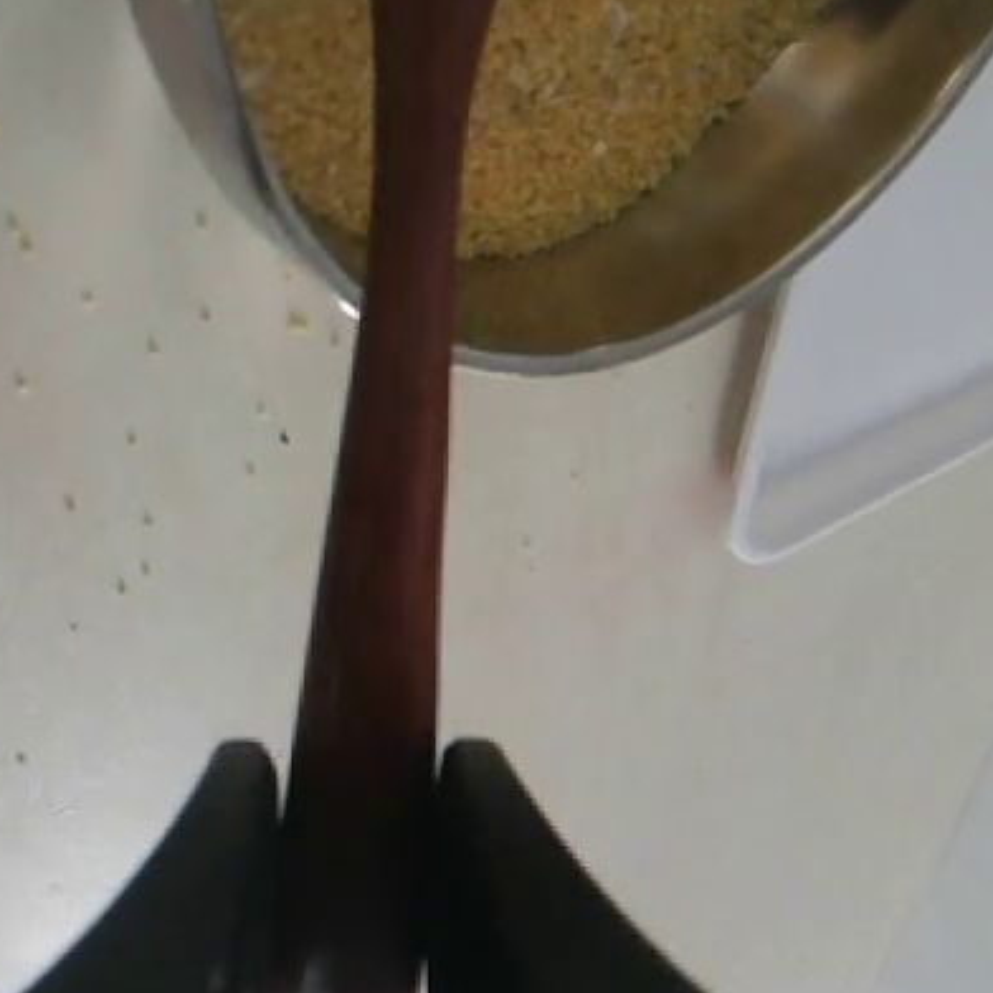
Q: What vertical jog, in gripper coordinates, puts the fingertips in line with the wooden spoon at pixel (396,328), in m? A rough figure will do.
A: Up: 0.05 m.
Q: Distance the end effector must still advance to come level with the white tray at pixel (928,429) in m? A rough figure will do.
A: 0.27 m.
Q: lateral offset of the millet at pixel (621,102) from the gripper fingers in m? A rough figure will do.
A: Right: 0.04 m.
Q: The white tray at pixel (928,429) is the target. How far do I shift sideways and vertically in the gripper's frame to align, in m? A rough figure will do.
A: Right: 0.18 m; down: 0.04 m.
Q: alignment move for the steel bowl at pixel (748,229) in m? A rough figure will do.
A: Right: 0.06 m; up: 0.05 m.
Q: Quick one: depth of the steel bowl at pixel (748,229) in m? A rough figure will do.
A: 0.18 m.
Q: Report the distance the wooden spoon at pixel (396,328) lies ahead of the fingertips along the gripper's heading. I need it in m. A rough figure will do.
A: 0.01 m.
